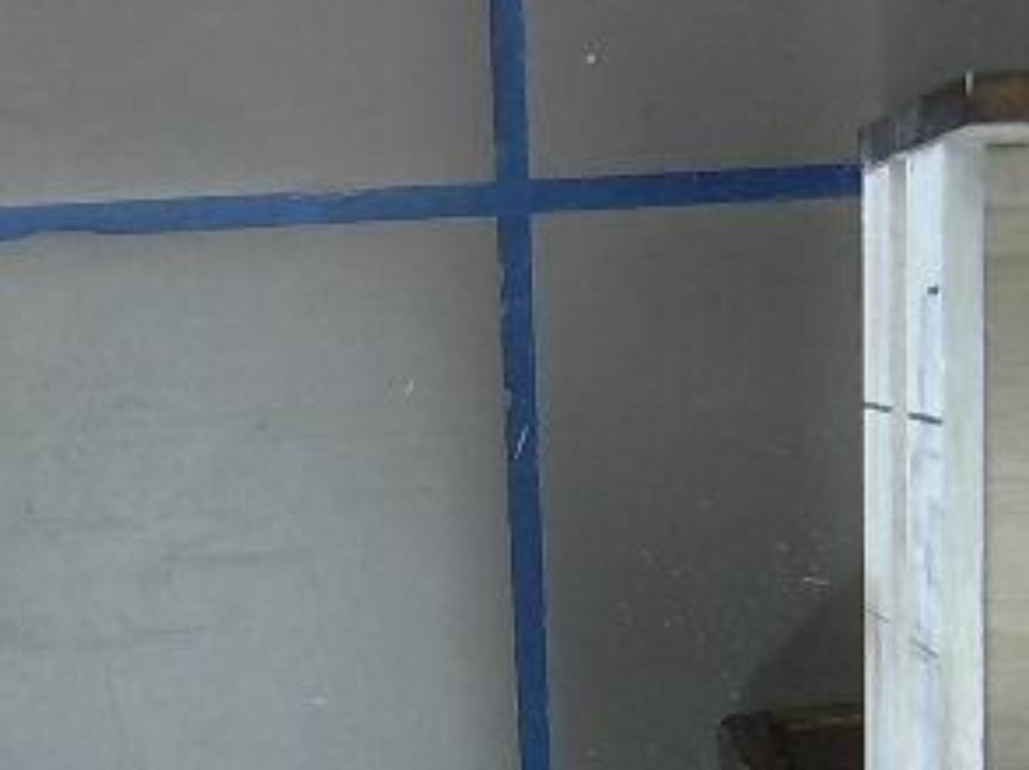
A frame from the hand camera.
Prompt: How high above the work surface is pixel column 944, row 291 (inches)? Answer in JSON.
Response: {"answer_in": 6.4}

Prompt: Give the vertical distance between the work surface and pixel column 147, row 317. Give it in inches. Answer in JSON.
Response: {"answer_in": 0.0}

